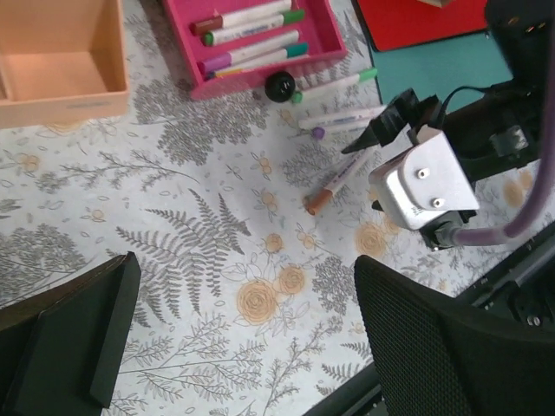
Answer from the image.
Between point (396, 349) and point (521, 296), the more distant from the lens is point (521, 296).
A string stretched from point (521, 296) to point (254, 86) would measure 424 mm.
Along the camera's viewing axis, point (499, 154) is 269 mm out.
Of the two, point (121, 126) and point (254, 86), the farther is point (254, 86).
In camera coordinates, point (245, 263) has a depth of 346 mm.
Going straight from point (245, 263) to point (137, 139) covers 149 mm.
Measured point to point, point (499, 154) and point (396, 349) are 215 mm apart.
The camera depth at point (137, 139) is 322 mm.
